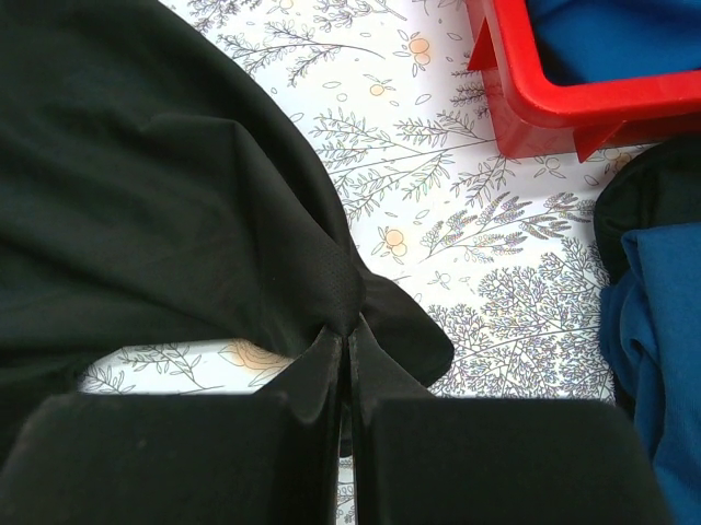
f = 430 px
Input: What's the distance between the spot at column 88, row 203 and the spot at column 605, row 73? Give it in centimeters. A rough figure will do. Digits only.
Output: 28
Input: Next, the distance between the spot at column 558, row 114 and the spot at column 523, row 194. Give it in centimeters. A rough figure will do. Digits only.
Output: 8
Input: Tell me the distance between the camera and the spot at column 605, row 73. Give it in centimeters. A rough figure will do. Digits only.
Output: 20
